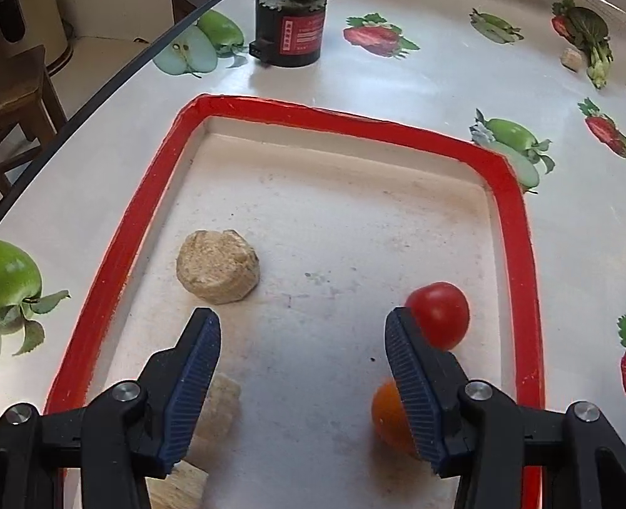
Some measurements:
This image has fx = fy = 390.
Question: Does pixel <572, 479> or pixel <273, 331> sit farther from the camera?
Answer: pixel <273, 331>

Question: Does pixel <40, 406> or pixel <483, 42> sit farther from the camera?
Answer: pixel <483, 42>

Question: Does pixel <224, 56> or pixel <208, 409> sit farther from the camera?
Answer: pixel <224, 56>

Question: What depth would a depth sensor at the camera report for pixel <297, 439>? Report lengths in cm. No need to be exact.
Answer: 16

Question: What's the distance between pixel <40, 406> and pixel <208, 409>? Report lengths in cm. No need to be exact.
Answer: 9

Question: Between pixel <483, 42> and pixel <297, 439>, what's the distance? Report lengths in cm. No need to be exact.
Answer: 43

